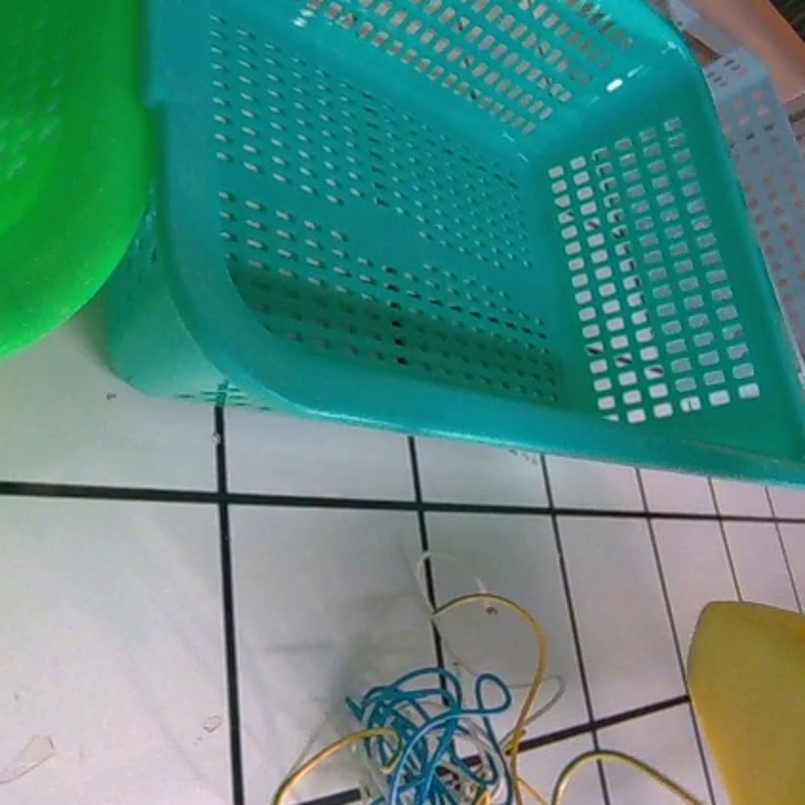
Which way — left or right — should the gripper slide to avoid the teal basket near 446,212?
Left
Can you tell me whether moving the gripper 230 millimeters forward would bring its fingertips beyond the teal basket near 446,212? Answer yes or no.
No
